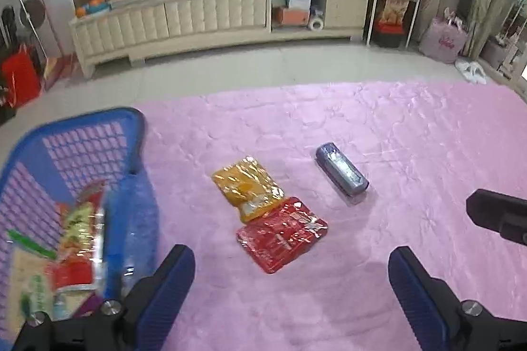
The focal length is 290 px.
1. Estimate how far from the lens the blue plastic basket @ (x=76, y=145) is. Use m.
0.253 metres
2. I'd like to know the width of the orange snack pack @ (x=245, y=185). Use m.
0.059 metres
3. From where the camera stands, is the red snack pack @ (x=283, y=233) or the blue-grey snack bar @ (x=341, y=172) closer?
the red snack pack
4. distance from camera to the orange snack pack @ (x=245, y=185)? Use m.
0.340 metres
